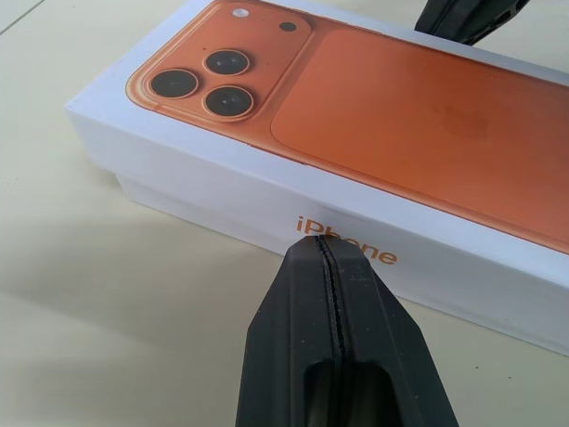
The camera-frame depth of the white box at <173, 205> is 12.9 centimetres.
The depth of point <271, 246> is 12.1 centimetres.
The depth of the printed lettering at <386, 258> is 9.9 centimetres.
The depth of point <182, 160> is 10.0 centimetres.
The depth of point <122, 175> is 12.5 centimetres.
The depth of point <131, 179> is 12.4 centimetres.
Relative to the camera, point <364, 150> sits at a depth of 9.9 centimetres.
